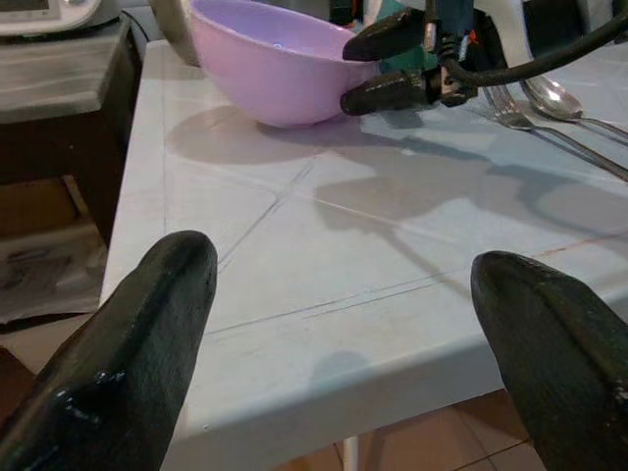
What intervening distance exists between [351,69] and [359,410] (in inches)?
8.10

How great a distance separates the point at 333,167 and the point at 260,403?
16.7cm

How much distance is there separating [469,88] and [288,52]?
0.107 meters

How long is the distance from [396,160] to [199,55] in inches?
5.91

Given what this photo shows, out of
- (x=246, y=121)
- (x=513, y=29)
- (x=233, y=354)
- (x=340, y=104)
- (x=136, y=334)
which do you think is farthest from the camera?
(x=246, y=121)

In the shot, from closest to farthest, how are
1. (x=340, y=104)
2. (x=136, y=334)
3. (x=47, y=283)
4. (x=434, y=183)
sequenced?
(x=136, y=334) < (x=434, y=183) < (x=340, y=104) < (x=47, y=283)

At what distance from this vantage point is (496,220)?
203 mm

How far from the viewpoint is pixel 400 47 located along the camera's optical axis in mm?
252

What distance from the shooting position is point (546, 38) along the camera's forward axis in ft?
0.614

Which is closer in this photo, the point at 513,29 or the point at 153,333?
the point at 153,333

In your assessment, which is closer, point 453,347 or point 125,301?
point 125,301

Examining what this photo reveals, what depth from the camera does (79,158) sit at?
0.467 m

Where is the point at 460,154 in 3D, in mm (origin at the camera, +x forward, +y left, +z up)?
(267, -98, 53)

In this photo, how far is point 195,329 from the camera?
0.087m

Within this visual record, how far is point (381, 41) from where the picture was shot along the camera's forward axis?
251mm

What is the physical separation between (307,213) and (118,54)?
0.572 meters

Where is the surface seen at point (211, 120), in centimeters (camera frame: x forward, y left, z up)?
(34.3, 9.0, 9.8)

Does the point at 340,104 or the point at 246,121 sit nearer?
the point at 340,104

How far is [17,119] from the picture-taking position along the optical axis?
0.418 metres

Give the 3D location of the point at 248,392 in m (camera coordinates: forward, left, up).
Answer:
(0.127, 0.022, -0.051)

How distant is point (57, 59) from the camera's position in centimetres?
57.9

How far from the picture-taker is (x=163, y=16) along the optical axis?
18.94 inches

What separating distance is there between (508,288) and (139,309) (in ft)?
0.238
